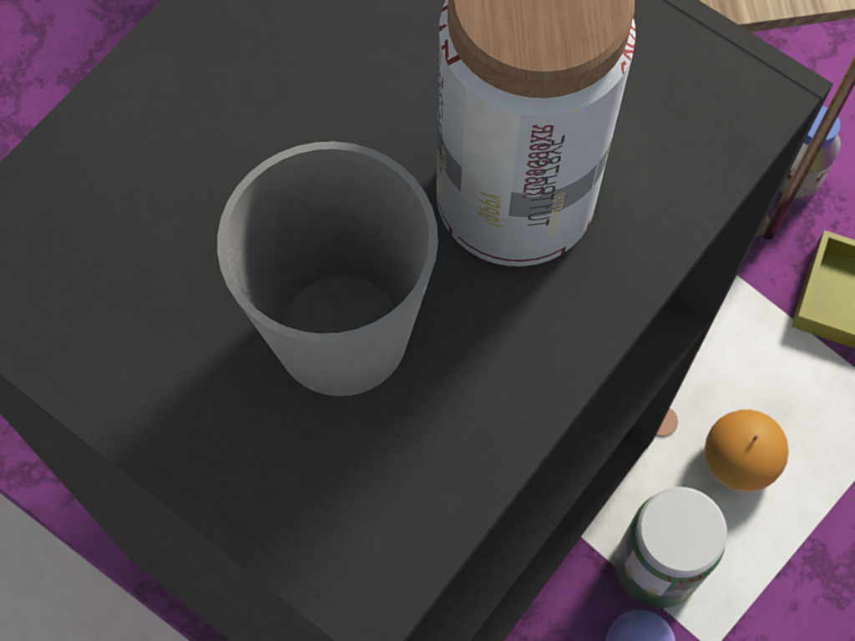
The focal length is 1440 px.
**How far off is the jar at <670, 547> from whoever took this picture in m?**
approximately 0.97 meters

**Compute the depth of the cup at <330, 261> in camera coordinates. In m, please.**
approximately 0.58 meters

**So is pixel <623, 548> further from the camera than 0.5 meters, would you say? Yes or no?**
yes

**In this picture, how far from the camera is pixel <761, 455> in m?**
approximately 1.05 meters

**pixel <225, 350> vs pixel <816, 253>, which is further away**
pixel <816, 253>

